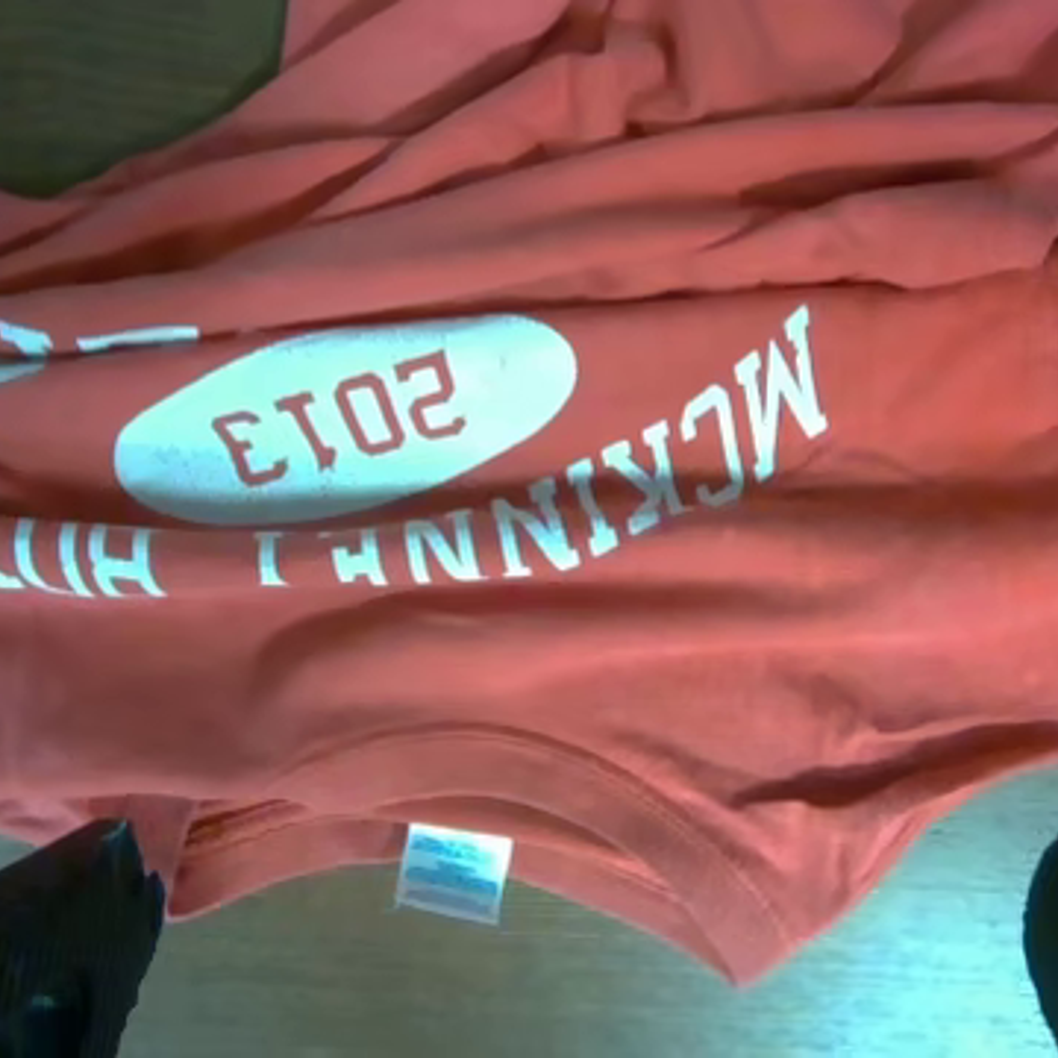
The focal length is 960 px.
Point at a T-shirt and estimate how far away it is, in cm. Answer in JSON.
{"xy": [592, 456], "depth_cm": 29.9}
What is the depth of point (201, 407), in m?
0.291
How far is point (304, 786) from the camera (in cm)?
29.3
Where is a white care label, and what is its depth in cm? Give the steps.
Location: (456, 862)
Edge pixels: (401, 861), (505, 882)
Span in the image = √((505 − 401)² + (882 − 861)²) = 106 px
Physical span ≈ 3.5 cm
Depth = focal length × physical span ÷ span in the image = 960 × 3.5 ÷ 106 = 31.7 cm
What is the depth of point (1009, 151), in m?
0.296
